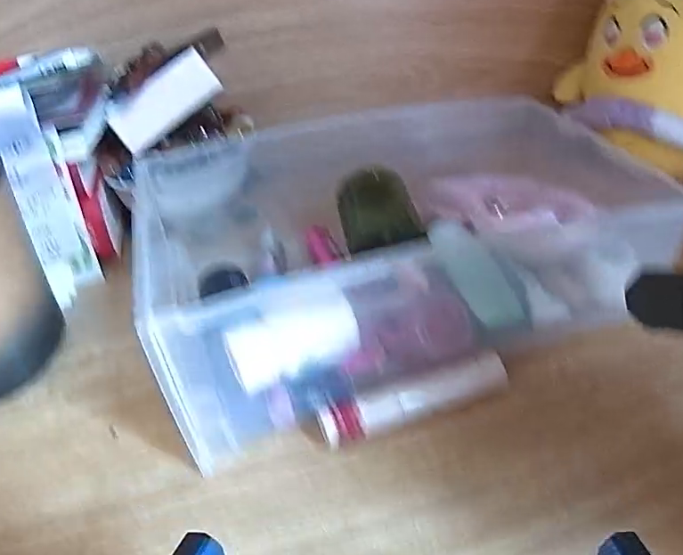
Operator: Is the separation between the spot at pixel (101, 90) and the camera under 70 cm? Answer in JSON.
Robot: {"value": true}
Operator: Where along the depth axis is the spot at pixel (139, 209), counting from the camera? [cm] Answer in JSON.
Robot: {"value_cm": 23.3}
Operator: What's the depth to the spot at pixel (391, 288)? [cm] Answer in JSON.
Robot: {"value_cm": 19.2}
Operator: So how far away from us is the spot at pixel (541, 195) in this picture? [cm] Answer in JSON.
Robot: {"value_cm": 27.5}
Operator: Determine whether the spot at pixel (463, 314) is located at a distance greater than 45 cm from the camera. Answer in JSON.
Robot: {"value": false}
